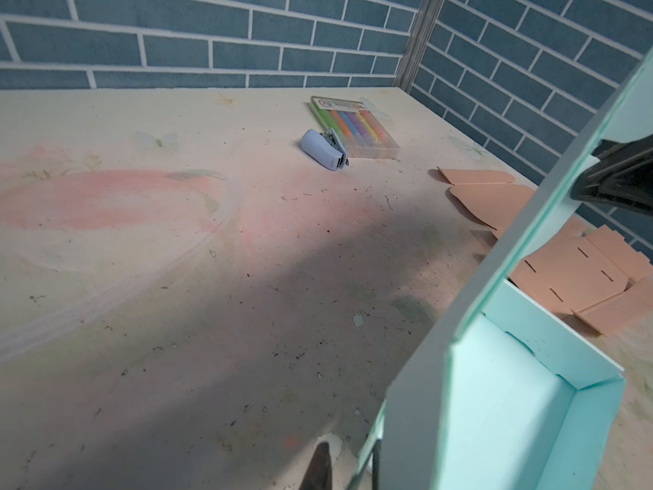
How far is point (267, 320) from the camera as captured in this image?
0.787 ft

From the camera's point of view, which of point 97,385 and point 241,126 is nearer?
point 97,385

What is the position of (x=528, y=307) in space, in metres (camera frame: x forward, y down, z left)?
(0.226, 0.047, -0.163)

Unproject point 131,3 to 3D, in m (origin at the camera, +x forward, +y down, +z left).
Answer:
(0.418, -0.268, 0.231)

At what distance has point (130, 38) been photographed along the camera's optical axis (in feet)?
1.430

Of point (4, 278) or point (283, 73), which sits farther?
point (283, 73)

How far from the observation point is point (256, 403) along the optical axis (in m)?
0.195

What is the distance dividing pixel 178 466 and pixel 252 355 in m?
0.073

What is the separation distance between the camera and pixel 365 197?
0.397 meters

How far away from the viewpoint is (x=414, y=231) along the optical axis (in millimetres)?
372

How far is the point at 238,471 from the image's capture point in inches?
6.57

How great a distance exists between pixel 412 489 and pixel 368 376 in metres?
0.165

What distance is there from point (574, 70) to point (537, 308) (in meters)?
0.570

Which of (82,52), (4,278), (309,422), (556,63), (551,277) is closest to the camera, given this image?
(309,422)

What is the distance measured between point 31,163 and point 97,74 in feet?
0.631

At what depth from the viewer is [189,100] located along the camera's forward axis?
1.480 feet

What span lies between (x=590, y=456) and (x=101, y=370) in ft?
1.049

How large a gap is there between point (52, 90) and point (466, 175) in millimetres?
566

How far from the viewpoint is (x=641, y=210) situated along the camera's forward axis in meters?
0.168

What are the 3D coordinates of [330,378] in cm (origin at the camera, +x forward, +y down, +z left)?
(21.8, 9.4, -0.4)

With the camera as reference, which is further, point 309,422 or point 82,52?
point 82,52

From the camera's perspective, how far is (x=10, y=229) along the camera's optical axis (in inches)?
9.79

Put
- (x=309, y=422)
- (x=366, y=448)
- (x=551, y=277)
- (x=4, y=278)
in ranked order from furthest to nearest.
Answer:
(x=551, y=277) > (x=4, y=278) > (x=309, y=422) > (x=366, y=448)
